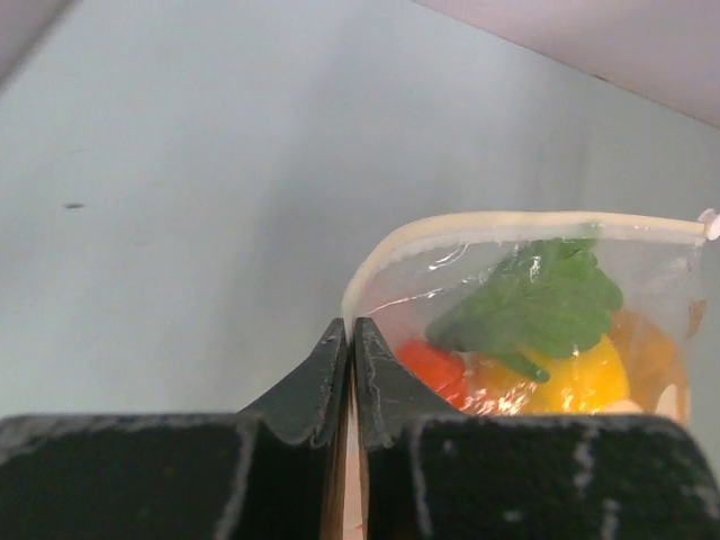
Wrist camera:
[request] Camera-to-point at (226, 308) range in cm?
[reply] 32.3 centimeters
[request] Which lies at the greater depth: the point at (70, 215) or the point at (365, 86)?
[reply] the point at (365, 86)
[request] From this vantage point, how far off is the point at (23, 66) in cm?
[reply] 36.4 centimeters
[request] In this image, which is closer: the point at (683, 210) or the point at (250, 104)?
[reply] the point at (250, 104)
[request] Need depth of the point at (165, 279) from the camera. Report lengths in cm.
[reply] 32.2 centimeters
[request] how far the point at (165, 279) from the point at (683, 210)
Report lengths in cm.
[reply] 45.8 centimeters
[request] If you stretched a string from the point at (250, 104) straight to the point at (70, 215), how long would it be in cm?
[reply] 16.0 centimeters
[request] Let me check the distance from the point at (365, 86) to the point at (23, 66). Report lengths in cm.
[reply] 26.9 centimeters
